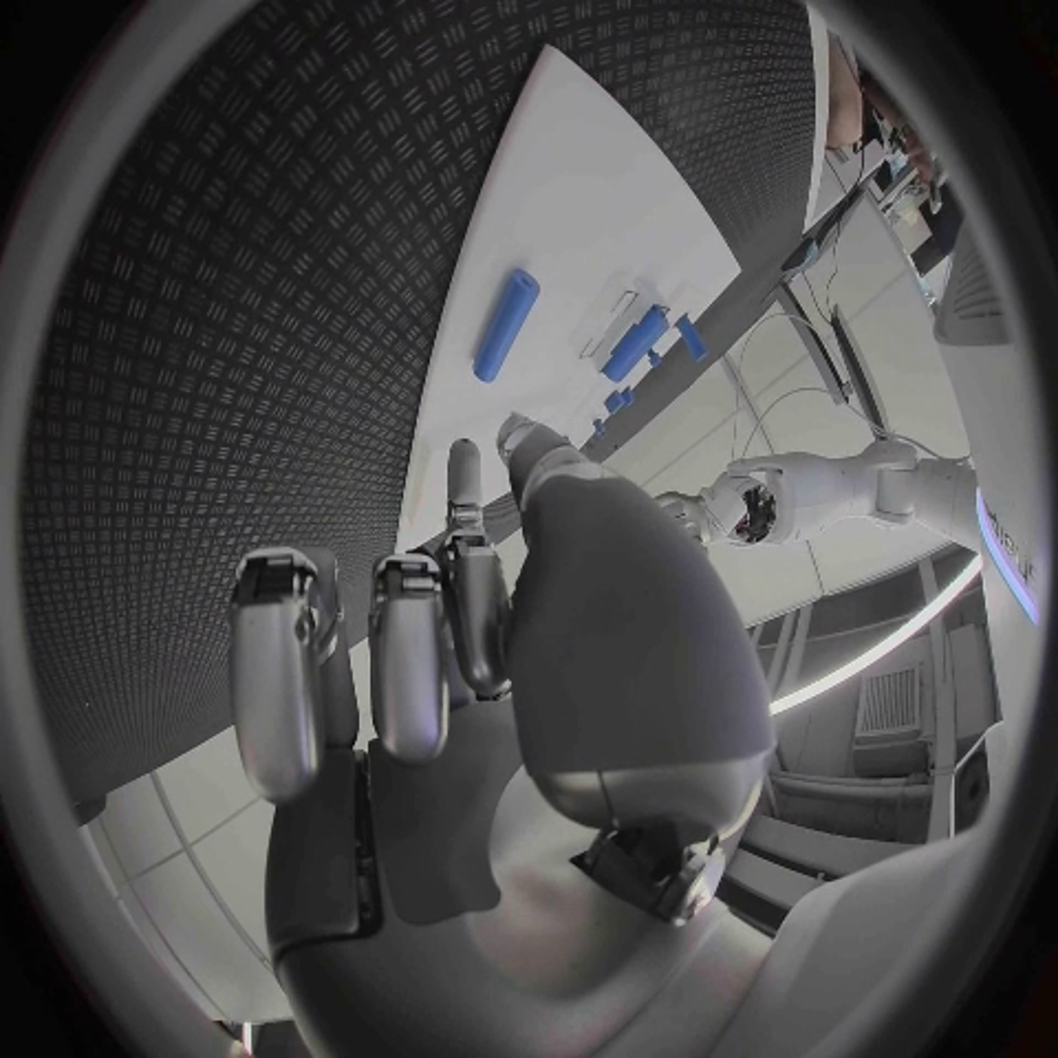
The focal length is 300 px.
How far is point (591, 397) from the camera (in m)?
0.331
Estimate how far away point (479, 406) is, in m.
0.190
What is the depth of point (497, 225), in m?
0.086
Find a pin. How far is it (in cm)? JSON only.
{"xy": [510, 325], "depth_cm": 11.8}
